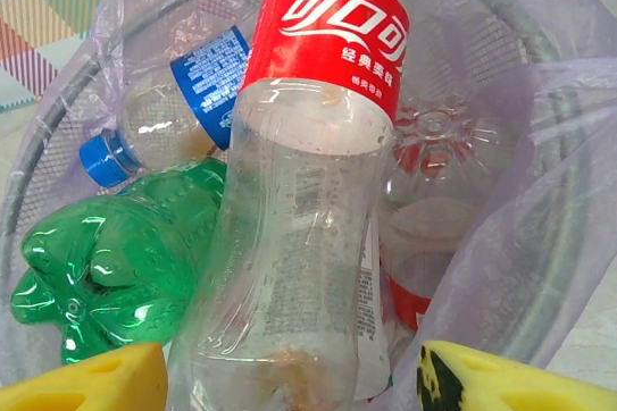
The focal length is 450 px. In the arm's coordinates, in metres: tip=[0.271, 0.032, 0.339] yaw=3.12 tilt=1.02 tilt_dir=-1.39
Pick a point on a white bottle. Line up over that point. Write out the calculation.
White bottle: at (264, 353)
Spot straight below the gripper: (344, 393)
Gap right in the picture ≈ -0.020 m
Gap up in the picture ≈ 0.011 m
Picture right, in the arm's axes = (cos(yaw), sin(yaw)) = (cos(3.12), sin(3.12)) = (-1.000, 0.022)
Picture up, in the arm's axes = (-sin(yaw), cos(yaw)) = (-0.022, -1.000)
Move = gap right × picture right + gap up × picture up = -0.020 × (-1.000, 0.022) + 0.011 × (-0.022, -1.000) = (0.020, -0.011) m
Goal = tip + move = (0.271, 0.032) + (0.020, -0.011) = (0.291, 0.021) m
Length of the move = √(0.020² + (-0.011)²) = 0.023 m
Already lined up (within 0.02 m)? 0.023 ≥ 0.02, so no
